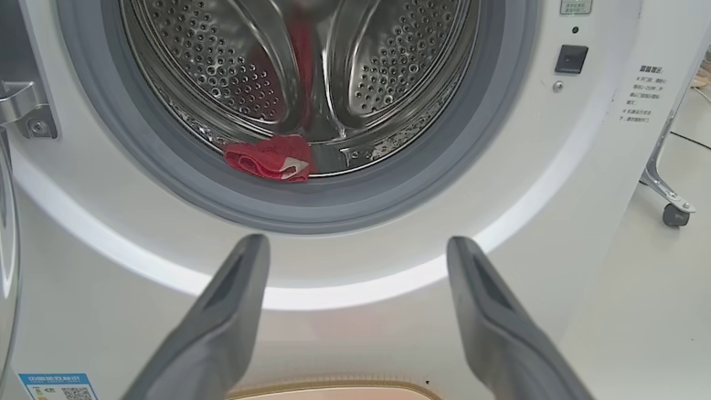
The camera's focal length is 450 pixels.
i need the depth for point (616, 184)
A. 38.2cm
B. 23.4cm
A. 38.2cm
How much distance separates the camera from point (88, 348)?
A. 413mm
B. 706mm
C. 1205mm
A. 413mm
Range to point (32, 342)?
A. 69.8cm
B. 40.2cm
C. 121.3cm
B. 40.2cm
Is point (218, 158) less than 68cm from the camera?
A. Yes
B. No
A. Yes
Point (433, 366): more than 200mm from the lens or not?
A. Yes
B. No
A. Yes
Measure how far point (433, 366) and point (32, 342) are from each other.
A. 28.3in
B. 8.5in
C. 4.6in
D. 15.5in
D. 15.5in
